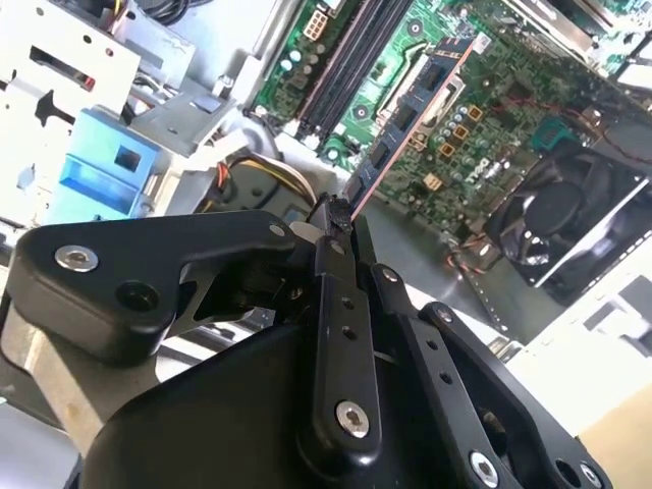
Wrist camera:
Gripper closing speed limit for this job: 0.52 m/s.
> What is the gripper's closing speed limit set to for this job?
The closing speed limit is set to 0.52 m/s.
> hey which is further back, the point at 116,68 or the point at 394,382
the point at 116,68
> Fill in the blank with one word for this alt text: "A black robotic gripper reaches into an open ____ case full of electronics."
Computer
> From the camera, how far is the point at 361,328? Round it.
9 cm
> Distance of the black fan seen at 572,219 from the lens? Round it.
26 cm
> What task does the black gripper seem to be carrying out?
It seems to be handling a memory module inside an open desktop machine, either fitting it or taking it out.
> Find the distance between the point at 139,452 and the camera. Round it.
5 cm
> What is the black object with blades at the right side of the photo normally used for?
It is normally used to move air and keep the parts around it cool.
